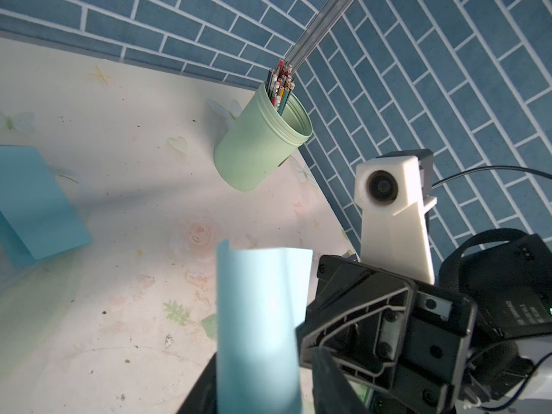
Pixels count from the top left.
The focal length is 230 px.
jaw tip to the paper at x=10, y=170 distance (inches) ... 13
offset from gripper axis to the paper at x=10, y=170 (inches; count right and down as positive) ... (-11, -1)
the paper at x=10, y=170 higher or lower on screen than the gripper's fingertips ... higher
